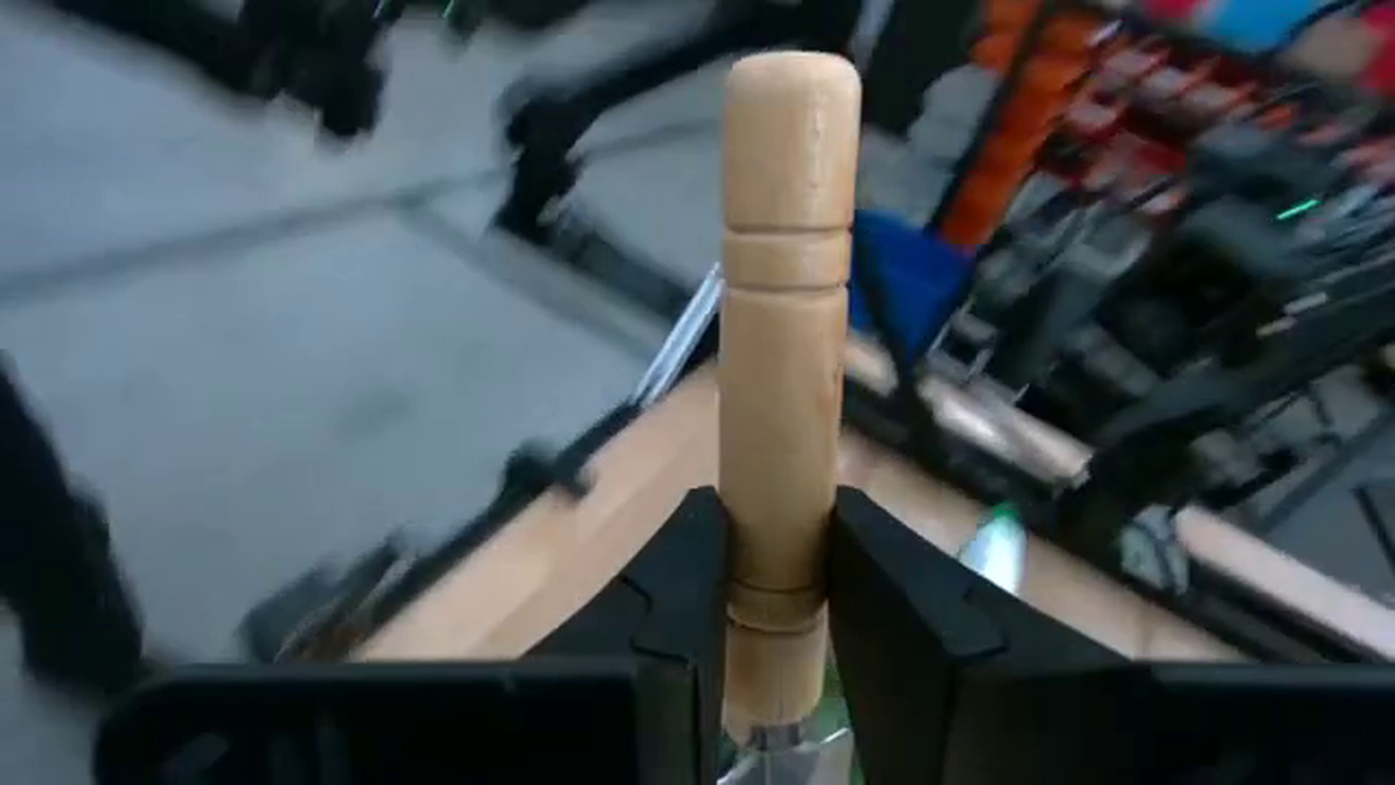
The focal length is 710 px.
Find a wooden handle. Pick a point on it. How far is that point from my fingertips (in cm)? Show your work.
Where the fingertips would meet: pixel (770, 521), depth ≈ 10.9 cm
Wooden handle: pixel (792, 88), depth ≈ 8.0 cm
Forward = object depth − fingertip depth = 8.0 − 10.9 = -2.9 cm
Right of the fingertips ≈ 0.0 cm
Down from the fingertips ≈ -5.4 cm
Distance = √(forward² + right² + down²) = √((-2.9)² + 0.0² + (-5.4)²) = 6.1 cm
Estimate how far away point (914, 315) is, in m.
2.186
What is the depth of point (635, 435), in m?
0.564
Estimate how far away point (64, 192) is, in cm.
200.5
